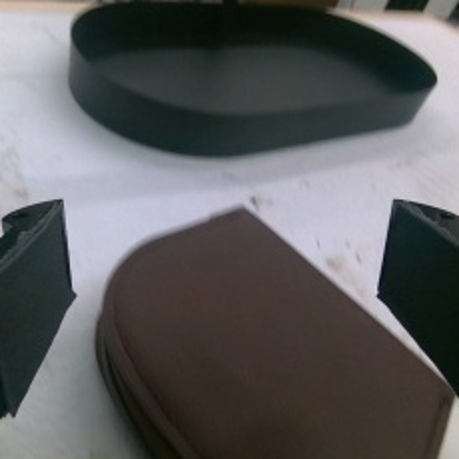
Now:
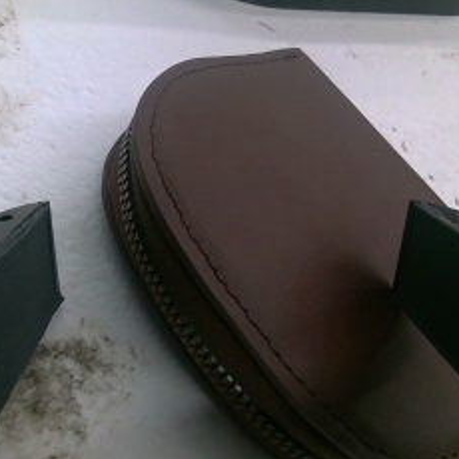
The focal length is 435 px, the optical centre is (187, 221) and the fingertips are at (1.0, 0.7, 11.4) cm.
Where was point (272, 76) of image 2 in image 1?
[219, 237]
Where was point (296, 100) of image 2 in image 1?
[246, 250]
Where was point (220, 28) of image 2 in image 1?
[191, 186]
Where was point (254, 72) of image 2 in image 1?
[203, 237]
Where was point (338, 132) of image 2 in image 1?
[283, 270]
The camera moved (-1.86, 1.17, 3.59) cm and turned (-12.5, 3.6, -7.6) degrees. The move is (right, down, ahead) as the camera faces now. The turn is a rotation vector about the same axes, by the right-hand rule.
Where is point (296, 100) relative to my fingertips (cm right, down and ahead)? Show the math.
In image 1: (246, 250)
Lens distortion: small
Without the rotation = (246, 250) rotated by (12.5, -3.6, 7.6) degrees = (221, 161)
Disparity in x = 221 - 296 = -75 px
Pixels from centre = 221 - 187 = 34 px
Depth = (focal length · move right - pixels from centre · move ahead) / disparity = (435 · (-1.86) - 34 · 3.59) / (-75) = (-809.1 - 122.06) / (-75) = -931.16 / (-75) = 12.4 cm
Right of the camera = (x - centre x) · depth / focal length = (296 - 187) · 12.4 / 435 = 3.1 cm
Down from the camera = (y - centre y) · depth / focal length = (100 - 221) · 12.4 / 435 = -3.4 cm
From the fingertips = (right, down, depth) - fingertips = (3.1, -3.4, 12.4) - (1.0, 0.7, 11.4) = (2.1, -4.1, 1.0) cm
Is that point where the fingertips would close? no
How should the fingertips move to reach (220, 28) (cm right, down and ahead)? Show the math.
In image 1: (191, 186)
Lens distortion: small
Without the rotation = (191, 186) rotated by (12.5, -3.6, 7.6) degrees = (175, 86)
Disparity in y = 86 - 28 = 58 px
Pixels from centre = 86 - 221 = -135 px
Depth = (focal length · move down - pixels from centre · move ahead) / disparity = (435 · 1.17 - (-135) · 3.59) / 58 = (508.95 - (-484.65)) / 58 = 993.6 / 58 = 17.1 cm
Right of the camera = (x - centre x) · depth / focal length = (220 - 187) · 17.1 / 435 = 1.3 cm
Down from the camera = (y - centre y) · depth / focal length = (28 - 221) · 17.1 / 435 = -7.6 cm
From the fingertips = (right, down, depth) - fingertips = (1.3, -7.6, 17.1) - (1.0, 0.7, 11.4) = (0.3, -8.3, 5.7) cm
Is that point where the fingertips would close? no
